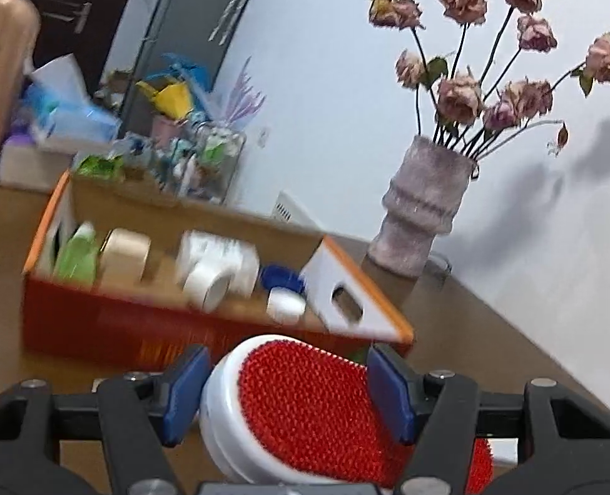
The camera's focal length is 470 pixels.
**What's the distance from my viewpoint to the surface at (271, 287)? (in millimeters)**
About 529 millimeters

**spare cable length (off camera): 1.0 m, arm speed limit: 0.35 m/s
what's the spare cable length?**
The spare cable is 1.0 m long.

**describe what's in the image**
A gripper holds a white object with a red bristly face over a brown table, with an open box of small containers and a vase of dried-looking pink flowers behind it.

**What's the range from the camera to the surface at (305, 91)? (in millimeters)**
About 1803 millimeters

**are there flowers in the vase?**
Yes, pinkish ones.

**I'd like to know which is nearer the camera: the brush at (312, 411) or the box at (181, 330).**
The brush

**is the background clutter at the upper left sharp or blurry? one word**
Blurry

